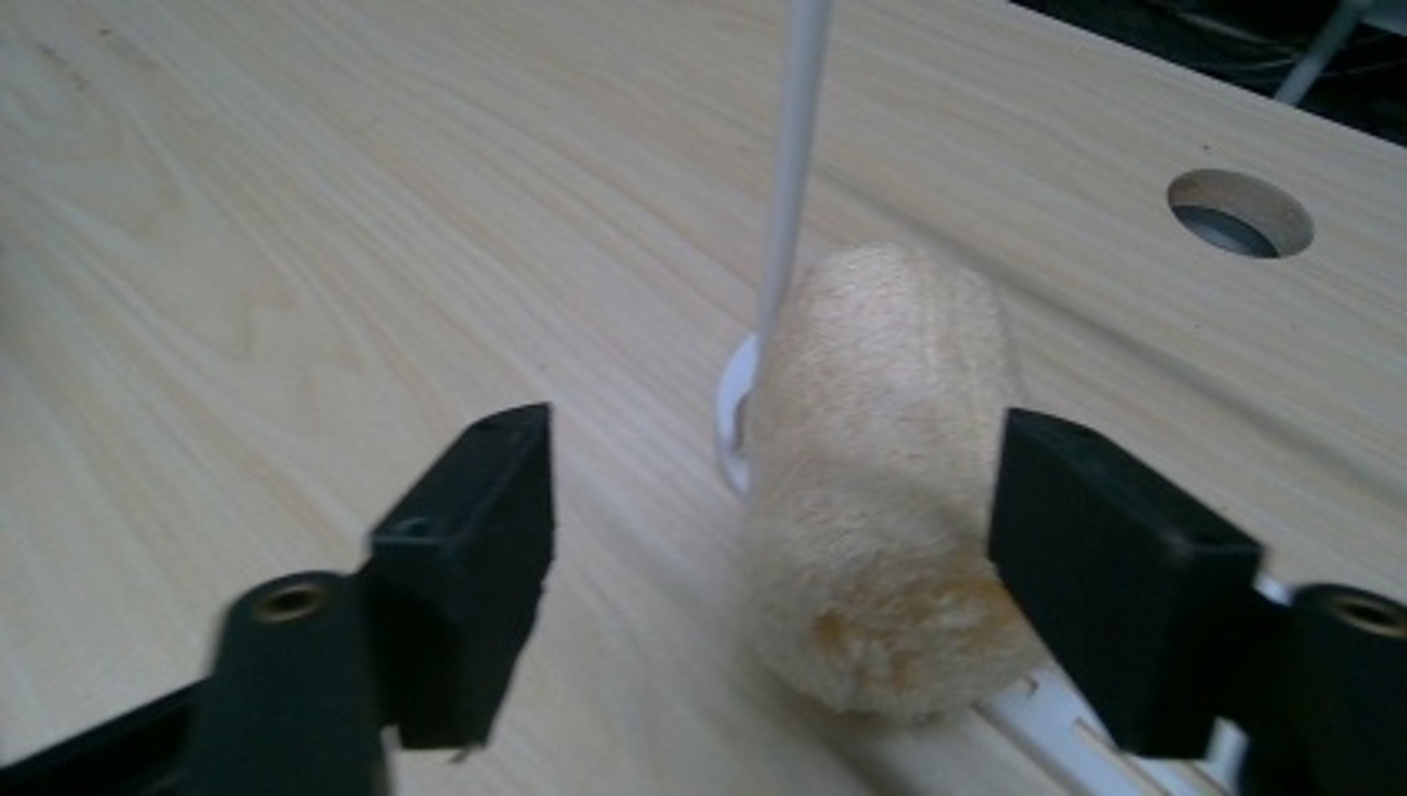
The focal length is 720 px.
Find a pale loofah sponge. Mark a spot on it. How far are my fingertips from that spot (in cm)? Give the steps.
Where the fingertips would meet: pixel (759, 439), depth ≈ 11.2 cm
Pale loofah sponge: pixel (890, 631), depth ≈ 13.5 cm
Forward = object depth - fingertip depth = 13.5 - 11.2 = 2.3 cm
Right of the fingertips ≈ 2.7 cm
Down from the fingertips ≈ 3.7 cm
Total distance = √(forward² + right² + down²) = √(2.3² + 2.7² + 3.7²) = 5.1 cm
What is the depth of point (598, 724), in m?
0.163
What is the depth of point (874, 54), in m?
0.312
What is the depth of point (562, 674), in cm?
16.9
